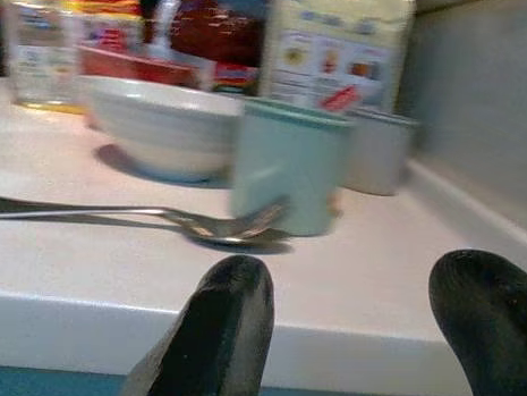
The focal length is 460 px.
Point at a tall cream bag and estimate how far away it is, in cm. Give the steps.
Pixel: (338, 30)
Opposite edges: (266, 30), (405, 46)
Size in pixels = √((405 − 266)² + (46 − 30)²) = 140 px
Real size ≈ 15.8 cm
Distance = focal length × real size ÷ size in pixels = 460 × 15.8 ÷ 140 = 51.9 cm
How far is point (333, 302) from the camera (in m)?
0.245
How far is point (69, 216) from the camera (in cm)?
27.3
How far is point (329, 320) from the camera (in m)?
0.226
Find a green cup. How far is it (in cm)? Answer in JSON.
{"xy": [292, 149], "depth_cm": 29.5}
